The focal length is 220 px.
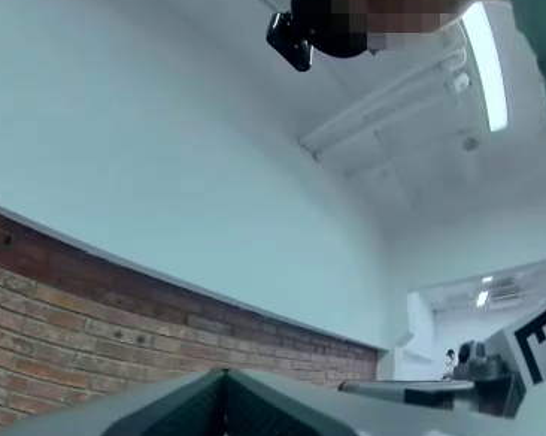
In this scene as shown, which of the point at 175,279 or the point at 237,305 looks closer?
the point at 175,279

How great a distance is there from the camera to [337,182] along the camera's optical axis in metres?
2.019

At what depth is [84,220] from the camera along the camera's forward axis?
491mm

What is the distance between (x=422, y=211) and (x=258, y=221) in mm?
2389

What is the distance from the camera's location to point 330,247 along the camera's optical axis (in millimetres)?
1507

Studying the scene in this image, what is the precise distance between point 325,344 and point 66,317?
1476 mm

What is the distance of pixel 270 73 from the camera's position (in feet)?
5.125

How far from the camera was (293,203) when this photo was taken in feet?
4.357

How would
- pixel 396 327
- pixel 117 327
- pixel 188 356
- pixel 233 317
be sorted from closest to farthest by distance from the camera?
pixel 117 327 → pixel 188 356 → pixel 233 317 → pixel 396 327

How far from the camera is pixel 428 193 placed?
2451mm

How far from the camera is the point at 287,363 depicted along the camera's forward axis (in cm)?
105.6

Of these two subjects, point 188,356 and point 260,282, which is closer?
point 188,356

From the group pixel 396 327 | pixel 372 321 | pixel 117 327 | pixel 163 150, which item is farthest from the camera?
pixel 396 327

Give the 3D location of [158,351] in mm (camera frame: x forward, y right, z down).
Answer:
(616, -385, 457)

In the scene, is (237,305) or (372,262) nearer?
(237,305)

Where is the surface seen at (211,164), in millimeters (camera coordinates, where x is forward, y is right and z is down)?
(942, -257, -232)

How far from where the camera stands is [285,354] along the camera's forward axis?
3.513ft

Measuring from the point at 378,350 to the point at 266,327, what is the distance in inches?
69.29

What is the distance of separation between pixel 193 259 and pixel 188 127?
58.5cm

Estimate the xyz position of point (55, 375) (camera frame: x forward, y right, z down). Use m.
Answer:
(0.348, -0.607, 0.429)

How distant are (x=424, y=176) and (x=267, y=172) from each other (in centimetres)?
192.5

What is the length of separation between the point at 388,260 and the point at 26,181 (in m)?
2.963

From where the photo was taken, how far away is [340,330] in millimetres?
1300
